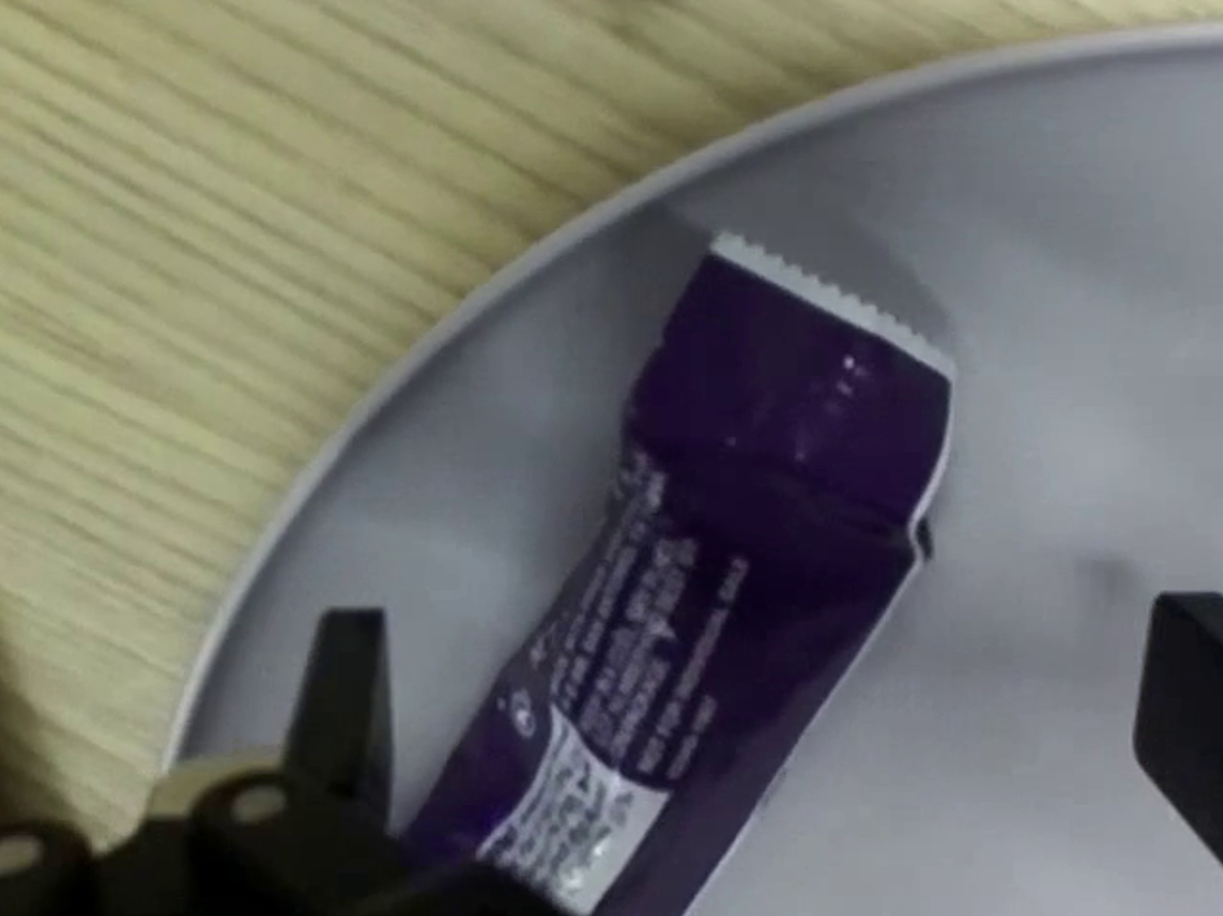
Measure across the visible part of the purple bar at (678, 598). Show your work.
True size ~ 3.3 cm
Opposite edges: (588, 552), (838, 681)
Apparent size = sqrt((838 - 588)**2 + (681 - 552)**2) = 281 px
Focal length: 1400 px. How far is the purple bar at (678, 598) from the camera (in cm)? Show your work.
Distance = focal length * true size / apparent size = 1400 * 3.3 / 281 = 16.4 cm
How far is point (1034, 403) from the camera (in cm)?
17.1
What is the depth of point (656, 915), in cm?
16.8
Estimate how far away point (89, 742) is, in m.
0.206
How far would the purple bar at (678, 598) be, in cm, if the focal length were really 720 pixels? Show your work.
Distance = focal length * true size / apparent size = 720 * 3.3 / 281 = 8.5 cm
